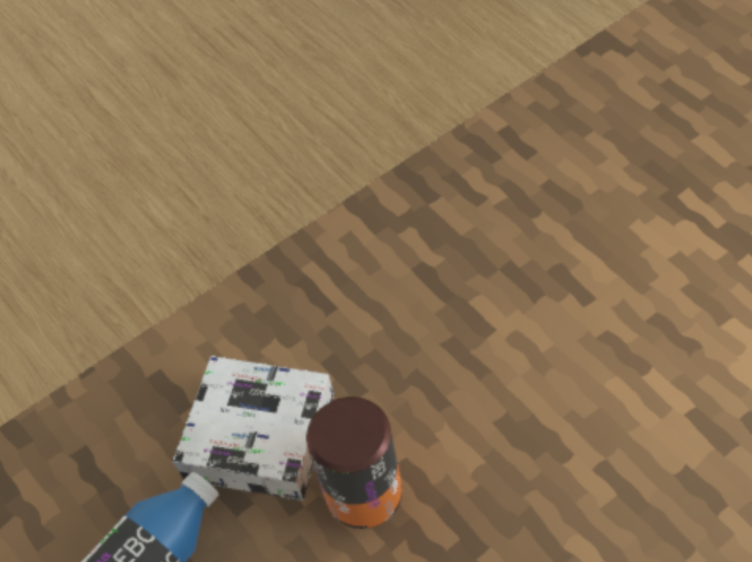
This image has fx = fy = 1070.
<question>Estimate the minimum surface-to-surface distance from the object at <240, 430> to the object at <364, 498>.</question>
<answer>around 0.02 meters</answer>
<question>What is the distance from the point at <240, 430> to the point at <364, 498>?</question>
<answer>around 0.14 meters</answer>
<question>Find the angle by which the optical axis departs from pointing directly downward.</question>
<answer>around 35 deg</answer>
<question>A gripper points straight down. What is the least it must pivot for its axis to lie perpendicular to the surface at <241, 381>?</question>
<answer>around 0 deg</answer>
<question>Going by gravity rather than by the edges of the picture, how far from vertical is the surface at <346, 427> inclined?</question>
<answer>around 90 deg</answer>
